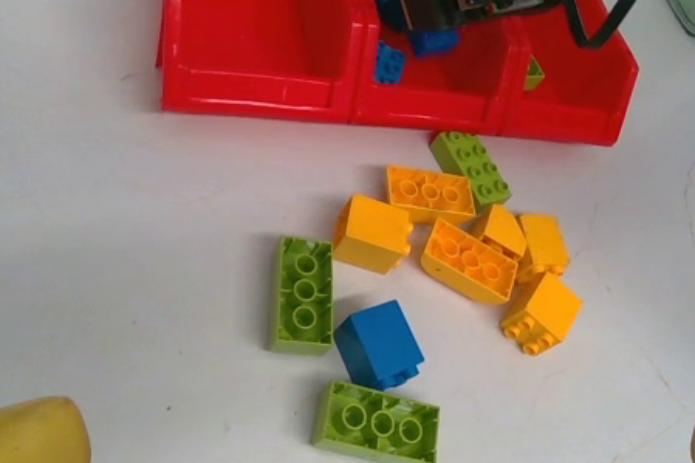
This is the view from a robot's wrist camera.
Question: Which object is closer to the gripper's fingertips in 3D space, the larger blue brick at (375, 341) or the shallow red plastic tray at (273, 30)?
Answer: larger blue brick

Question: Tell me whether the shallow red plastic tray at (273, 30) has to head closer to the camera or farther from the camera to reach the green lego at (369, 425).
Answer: closer

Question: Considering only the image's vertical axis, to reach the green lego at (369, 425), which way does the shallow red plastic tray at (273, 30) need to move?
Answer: down

